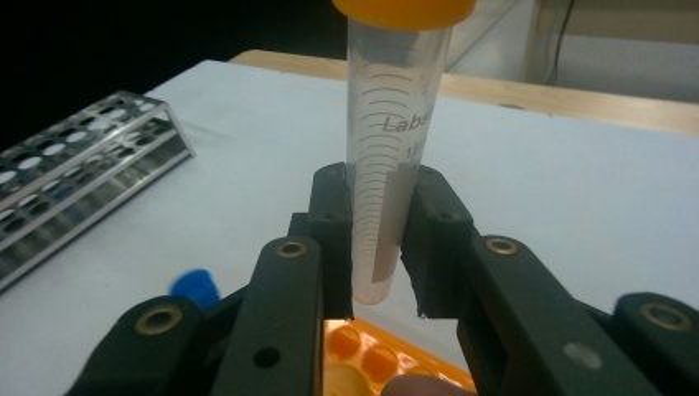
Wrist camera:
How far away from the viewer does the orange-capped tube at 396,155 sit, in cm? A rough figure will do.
7
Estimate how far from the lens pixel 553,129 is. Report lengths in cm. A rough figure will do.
38
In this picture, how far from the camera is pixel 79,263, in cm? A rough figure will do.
34
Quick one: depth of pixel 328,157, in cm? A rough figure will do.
40
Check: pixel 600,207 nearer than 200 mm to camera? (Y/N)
N
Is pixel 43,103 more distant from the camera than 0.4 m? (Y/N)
Y
